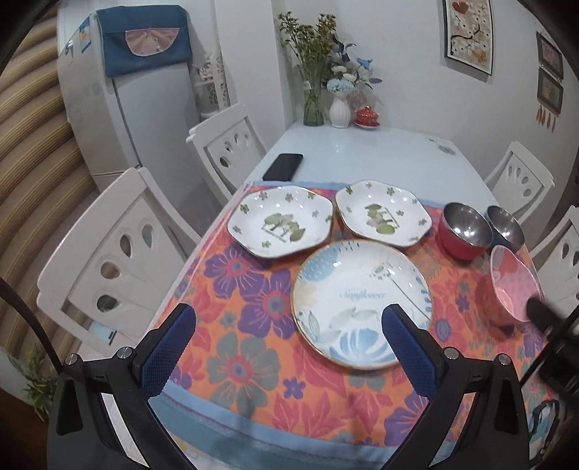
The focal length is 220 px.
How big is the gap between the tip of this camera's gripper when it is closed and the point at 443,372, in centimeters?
9.6

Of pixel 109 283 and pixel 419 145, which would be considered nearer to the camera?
pixel 109 283

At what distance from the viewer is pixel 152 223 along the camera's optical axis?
0.428 m

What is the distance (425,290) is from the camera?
272mm

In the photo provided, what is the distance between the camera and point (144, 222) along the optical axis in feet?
1.337

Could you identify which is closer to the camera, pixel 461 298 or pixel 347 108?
pixel 461 298

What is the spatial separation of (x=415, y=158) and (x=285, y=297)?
653mm

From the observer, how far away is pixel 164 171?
947 millimetres

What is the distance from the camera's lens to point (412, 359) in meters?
0.071

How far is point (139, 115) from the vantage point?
68.7 centimetres

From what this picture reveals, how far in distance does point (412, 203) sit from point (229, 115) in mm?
608

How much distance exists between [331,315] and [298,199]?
0.831 feet

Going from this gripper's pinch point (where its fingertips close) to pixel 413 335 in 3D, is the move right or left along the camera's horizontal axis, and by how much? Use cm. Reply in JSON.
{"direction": "right", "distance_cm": 5.3}

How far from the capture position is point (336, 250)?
1.117 ft

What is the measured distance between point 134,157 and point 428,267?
1.074 meters

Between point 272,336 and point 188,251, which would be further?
point 188,251

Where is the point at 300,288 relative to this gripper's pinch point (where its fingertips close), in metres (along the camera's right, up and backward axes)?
(0.019, -0.030, -0.170)

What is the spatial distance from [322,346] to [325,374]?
38 mm

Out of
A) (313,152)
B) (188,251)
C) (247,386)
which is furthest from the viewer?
(313,152)

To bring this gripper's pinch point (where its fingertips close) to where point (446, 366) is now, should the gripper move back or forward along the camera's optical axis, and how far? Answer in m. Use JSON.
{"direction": "back", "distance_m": 0.075}

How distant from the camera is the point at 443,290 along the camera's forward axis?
291mm

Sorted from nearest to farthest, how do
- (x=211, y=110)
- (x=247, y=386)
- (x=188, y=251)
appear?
(x=247, y=386) → (x=188, y=251) → (x=211, y=110)

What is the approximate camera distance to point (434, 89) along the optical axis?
64.9 cm

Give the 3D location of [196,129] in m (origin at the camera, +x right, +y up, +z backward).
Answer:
(-0.238, 0.295, -0.498)

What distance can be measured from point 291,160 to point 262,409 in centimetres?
60.6

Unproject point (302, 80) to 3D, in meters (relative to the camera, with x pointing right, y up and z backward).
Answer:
(0.065, 0.680, -0.758)

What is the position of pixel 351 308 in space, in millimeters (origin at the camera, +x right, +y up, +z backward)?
(89, -93, -289)
